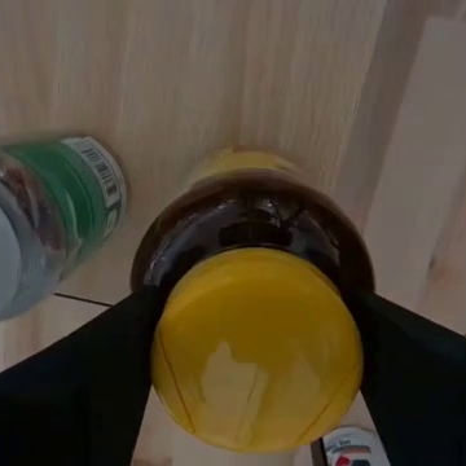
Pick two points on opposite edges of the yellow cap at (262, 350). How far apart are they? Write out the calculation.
Physical size ≈ 4.4 cm
Endpoints: (153, 350), (360, 350)
Apparent size = 360 - 153 = 207 px
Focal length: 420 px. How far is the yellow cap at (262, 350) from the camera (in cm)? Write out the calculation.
Depth = focal length × physical size / apparent size = 420 × 4.4 / 207 = 8.9 cm
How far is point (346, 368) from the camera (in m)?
0.088
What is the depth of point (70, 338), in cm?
7.4
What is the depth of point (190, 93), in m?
0.206
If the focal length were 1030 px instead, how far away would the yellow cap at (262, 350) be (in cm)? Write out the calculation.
Depth = focal length × physical size / apparent size = 1030 × 4.4 / 207 = 21.9 cm
